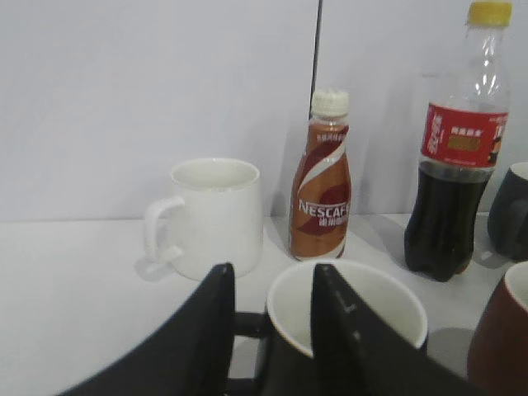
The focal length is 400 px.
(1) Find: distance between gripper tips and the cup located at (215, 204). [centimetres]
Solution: 22.0 centimetres
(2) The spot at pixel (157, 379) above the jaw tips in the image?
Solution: Nope
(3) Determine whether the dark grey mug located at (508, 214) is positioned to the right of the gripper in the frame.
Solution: Yep
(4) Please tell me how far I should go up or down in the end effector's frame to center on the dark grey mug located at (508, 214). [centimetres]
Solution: Down by 8.9 centimetres
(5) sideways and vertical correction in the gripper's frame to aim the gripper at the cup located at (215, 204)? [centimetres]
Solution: Left by 4.4 centimetres, down by 5.9 centimetres
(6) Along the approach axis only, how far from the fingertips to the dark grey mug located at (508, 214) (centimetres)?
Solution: 25.3 centimetres
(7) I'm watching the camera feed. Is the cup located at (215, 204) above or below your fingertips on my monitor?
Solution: Above
